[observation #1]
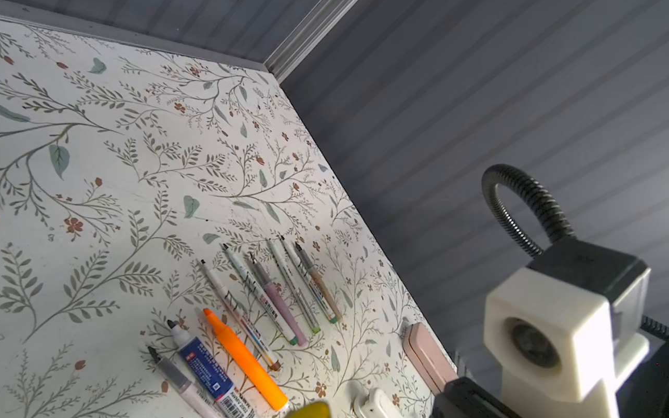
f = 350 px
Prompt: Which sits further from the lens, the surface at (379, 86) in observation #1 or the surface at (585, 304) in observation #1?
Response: The surface at (379, 86) in observation #1

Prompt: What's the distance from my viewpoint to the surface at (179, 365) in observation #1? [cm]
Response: 29.4 cm

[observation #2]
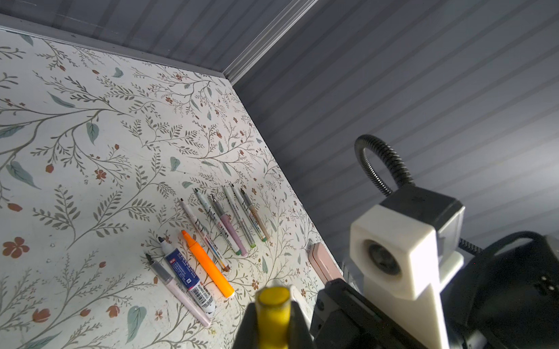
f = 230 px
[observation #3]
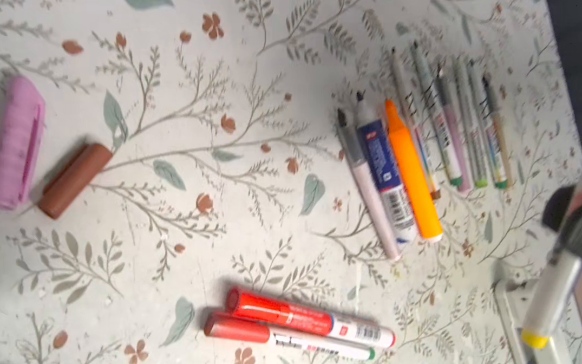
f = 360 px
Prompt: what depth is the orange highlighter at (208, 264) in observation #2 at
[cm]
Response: 33.3 cm

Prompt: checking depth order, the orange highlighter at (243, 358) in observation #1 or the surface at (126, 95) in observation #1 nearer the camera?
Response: The orange highlighter at (243, 358) in observation #1

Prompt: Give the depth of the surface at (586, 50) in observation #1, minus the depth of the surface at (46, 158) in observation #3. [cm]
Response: 42.8 cm

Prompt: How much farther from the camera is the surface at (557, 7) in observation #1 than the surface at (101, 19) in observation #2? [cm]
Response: 21.5 cm

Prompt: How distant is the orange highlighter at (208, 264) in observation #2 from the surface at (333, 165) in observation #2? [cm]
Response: 52.8 cm

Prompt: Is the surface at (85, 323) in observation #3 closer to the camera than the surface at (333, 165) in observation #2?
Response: Yes

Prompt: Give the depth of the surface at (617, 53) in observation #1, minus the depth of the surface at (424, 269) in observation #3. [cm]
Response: 22.5 cm

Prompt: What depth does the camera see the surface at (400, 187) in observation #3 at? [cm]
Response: 31.2 cm

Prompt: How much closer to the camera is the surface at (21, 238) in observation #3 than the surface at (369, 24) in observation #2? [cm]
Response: 48.8 cm

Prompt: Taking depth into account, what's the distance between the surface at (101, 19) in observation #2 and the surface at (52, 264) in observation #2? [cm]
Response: 37.7 cm

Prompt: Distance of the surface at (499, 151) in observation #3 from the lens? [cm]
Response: 45.9 cm

